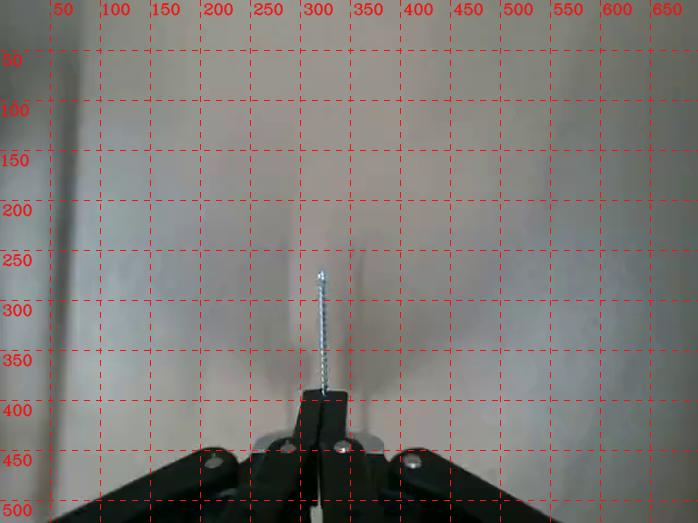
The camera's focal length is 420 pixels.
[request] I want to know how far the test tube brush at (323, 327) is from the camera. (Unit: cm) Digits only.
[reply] 16.6
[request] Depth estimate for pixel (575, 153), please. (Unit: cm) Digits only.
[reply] 15.9
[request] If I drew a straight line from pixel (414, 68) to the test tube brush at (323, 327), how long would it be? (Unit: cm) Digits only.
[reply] 10.2
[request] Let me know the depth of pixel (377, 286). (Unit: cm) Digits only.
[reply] 16.7
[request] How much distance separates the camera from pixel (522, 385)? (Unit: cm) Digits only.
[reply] 17.8
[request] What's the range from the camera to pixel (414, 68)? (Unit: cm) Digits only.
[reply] 15.1
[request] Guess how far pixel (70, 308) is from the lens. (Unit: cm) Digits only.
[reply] 16.3
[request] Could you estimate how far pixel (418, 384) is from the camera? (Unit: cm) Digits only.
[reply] 17.6
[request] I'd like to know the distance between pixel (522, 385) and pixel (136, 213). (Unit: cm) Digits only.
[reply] 17.0
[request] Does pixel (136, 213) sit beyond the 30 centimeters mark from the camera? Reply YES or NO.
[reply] NO
